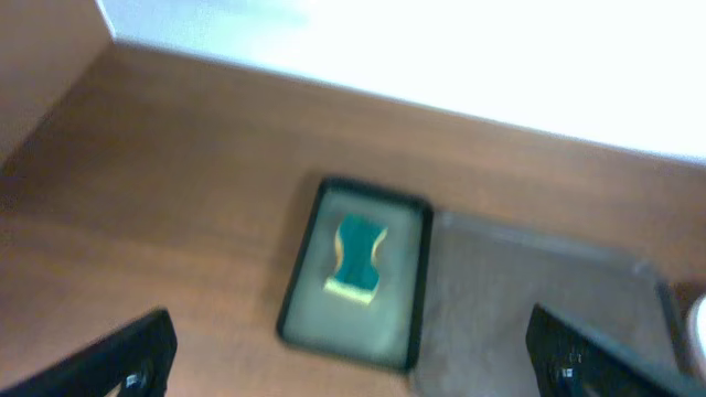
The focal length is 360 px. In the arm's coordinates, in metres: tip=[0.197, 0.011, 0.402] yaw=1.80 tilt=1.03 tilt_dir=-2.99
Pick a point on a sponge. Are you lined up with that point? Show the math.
Sponge: at (354, 281)
Spot straight below the gripper: below the image
Error right in the image ~ 0.056 m
Error up in the image ~ 0.150 m
Image right, in the arm's axes = (cos(yaw), sin(yaw)) = (cos(1.80), sin(1.80)) = (-0.227, 0.974)
Image up, in the arm's axes = (-sin(yaw), cos(yaw)) = (-0.974, -0.227)
Move = error right * image right + error up * image up = 0.056 * (-0.227, 0.974) + 0.150 * (-0.974, -0.227) = (-0.159, 0.020) m
Goal = tip + move = (0.197, 0.011) + (-0.159, 0.020) = (0.038, 0.031) m
Distance to move = sqrt((-0.159)**2 + 0.020**2) = 0.160 m
Lined up (within 0.02 m)? 0.160 >= 0.02, so no
